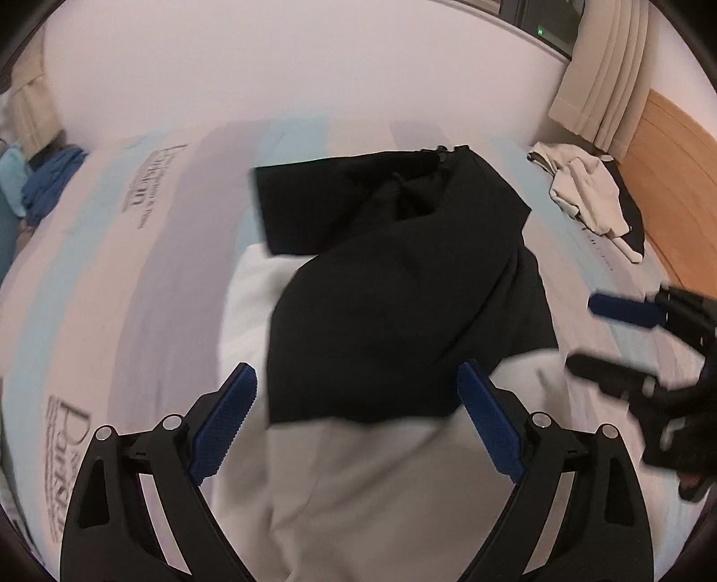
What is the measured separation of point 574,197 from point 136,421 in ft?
3.10

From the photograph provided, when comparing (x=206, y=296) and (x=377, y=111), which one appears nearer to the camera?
(x=206, y=296)

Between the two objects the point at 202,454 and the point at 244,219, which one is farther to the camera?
the point at 244,219

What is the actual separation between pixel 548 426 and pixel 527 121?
96.7 cm

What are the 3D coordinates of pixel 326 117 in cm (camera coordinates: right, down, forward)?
(-6.8, -45.8, 61.9)

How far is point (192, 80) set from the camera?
0.47 m

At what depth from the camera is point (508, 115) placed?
0.63 m

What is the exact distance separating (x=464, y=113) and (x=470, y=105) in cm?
3.2

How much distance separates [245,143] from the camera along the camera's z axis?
51.7 cm

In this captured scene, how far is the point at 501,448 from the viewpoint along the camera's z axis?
70 mm

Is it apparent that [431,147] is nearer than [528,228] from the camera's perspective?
No

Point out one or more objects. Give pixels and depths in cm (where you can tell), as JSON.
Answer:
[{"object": "striped bedspread", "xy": [135, 269], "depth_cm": 31.6}, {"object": "folded black-and-white garment", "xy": [395, 323]}, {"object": "wooden headboard", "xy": [672, 157]}]

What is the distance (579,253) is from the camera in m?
0.46

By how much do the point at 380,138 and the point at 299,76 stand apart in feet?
0.91

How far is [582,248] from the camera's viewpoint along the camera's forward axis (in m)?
0.47

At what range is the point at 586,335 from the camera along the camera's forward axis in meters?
0.31

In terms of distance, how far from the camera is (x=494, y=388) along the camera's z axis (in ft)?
0.29

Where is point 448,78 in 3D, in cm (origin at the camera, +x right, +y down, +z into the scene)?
(25.9, -58.2, 55.3)
